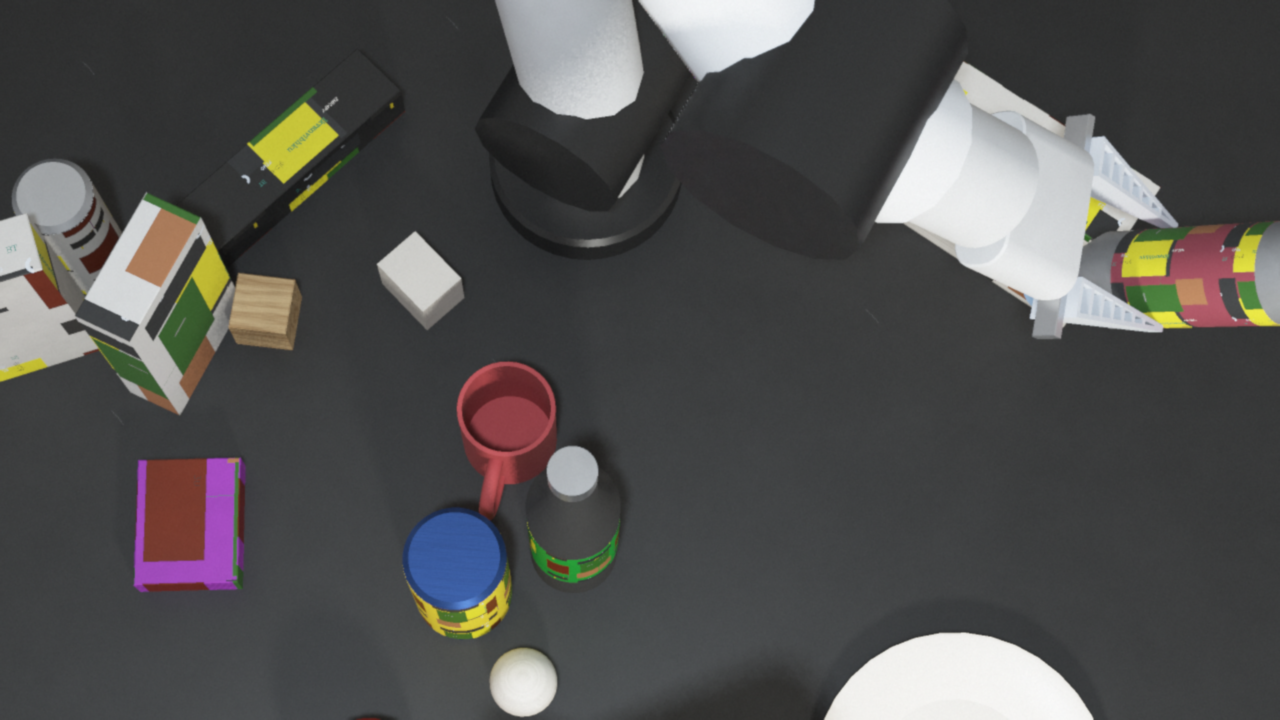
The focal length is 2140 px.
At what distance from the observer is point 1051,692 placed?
4.749 ft

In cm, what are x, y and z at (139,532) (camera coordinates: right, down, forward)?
(-33.9, 11.7, 145.3)

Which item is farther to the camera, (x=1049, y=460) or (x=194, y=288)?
(x=1049, y=460)

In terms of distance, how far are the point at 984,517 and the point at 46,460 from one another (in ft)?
2.150

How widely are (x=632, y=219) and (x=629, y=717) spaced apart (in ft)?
1.142

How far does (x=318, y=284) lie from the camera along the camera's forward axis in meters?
1.534

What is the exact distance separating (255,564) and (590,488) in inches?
12.81

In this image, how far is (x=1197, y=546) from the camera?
58.87 inches

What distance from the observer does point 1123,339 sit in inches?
60.54

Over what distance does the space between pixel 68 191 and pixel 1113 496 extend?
744 millimetres

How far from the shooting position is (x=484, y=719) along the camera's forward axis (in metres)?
1.448

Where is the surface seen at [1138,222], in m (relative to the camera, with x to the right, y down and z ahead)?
(0.364, -0.100, 1.564)

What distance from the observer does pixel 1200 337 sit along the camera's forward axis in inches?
60.62

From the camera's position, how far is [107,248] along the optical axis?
1.470 meters

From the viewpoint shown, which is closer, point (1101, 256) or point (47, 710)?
point (1101, 256)

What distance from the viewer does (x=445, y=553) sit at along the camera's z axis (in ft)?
4.449
